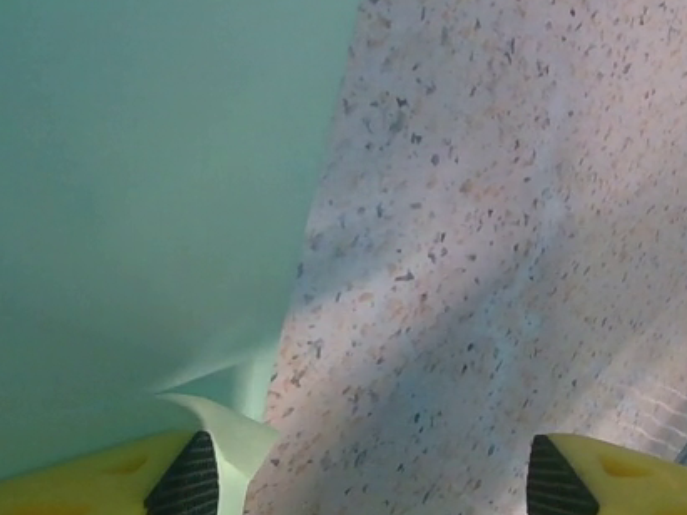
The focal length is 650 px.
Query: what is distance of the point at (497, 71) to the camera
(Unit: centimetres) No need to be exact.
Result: approx. 12 centimetres
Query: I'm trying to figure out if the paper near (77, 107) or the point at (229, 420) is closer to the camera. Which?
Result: the paper near (77, 107)
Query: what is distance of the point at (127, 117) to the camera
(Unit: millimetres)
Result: approx. 73 millimetres
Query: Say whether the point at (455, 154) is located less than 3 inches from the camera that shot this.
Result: no
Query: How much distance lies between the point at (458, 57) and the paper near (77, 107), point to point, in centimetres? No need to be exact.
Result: approx. 7 centimetres
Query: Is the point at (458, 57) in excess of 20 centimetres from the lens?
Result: no
